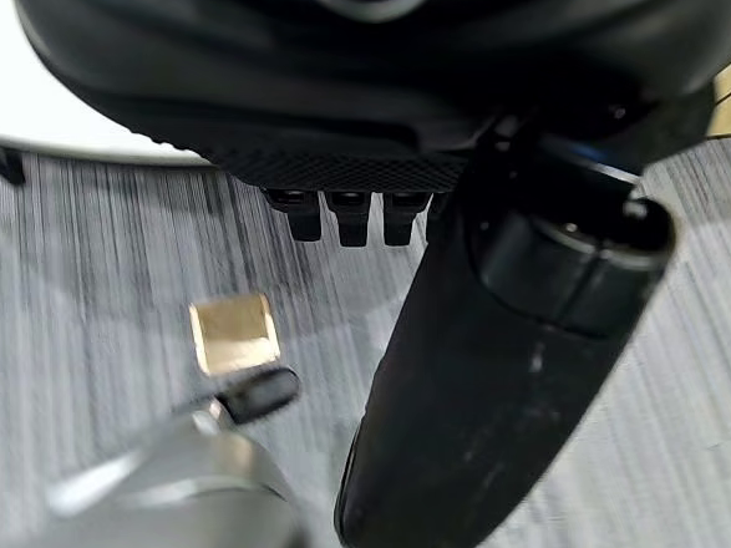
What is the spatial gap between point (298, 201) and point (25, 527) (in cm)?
70.9

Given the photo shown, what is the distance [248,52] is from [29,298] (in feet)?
2.509

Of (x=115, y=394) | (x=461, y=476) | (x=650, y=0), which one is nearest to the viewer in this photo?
(x=650, y=0)

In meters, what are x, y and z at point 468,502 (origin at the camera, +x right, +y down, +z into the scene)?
(0.018, 0.040, 0.063)

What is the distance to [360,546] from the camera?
0.261 ft

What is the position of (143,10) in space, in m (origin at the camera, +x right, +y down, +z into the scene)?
(-0.024, -0.028, 0.043)

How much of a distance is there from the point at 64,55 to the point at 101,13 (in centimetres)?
1.0

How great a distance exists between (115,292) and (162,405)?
0.657ft

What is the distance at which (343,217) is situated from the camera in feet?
0.470

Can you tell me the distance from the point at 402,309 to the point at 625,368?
0.853 metres

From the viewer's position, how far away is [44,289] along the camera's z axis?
62.1cm

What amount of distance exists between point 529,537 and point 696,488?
363 mm

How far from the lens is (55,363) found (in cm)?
59.1

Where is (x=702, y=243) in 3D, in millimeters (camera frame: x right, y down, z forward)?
(797, -72, 848)

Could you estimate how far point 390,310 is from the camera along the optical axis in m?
0.692

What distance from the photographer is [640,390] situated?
27.96 inches

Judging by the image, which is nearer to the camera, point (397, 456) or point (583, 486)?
point (397, 456)

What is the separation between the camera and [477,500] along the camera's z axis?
0.062 m

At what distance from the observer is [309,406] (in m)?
0.622

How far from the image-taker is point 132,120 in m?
0.059

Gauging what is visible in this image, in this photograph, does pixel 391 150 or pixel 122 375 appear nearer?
pixel 391 150

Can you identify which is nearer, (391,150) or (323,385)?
(391,150)

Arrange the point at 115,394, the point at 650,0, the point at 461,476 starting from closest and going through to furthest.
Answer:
the point at 650,0, the point at 461,476, the point at 115,394
